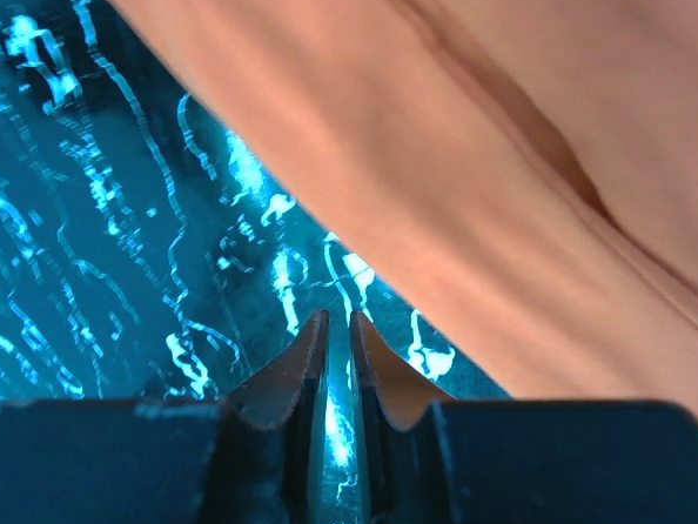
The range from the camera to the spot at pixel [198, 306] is 0.276 meters.
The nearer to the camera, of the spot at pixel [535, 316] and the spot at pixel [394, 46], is the spot at pixel [394, 46].
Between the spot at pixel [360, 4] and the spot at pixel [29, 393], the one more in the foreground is the spot at pixel [360, 4].
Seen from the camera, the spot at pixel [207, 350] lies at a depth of 0.295 meters.
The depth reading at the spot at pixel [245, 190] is 0.220 meters.
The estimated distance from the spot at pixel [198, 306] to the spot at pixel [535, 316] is 0.188 meters.
